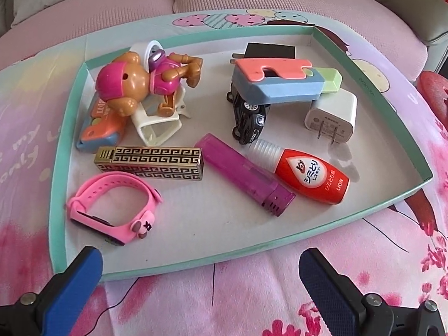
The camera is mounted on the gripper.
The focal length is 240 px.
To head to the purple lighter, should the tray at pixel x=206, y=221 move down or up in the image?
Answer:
up
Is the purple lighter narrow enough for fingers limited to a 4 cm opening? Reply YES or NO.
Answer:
YES
